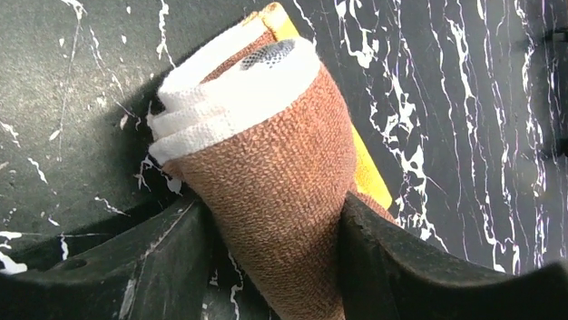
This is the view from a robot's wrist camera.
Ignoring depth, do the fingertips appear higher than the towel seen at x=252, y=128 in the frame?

No

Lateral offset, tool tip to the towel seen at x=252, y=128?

Left 0.4 cm

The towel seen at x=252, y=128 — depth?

10.0 cm

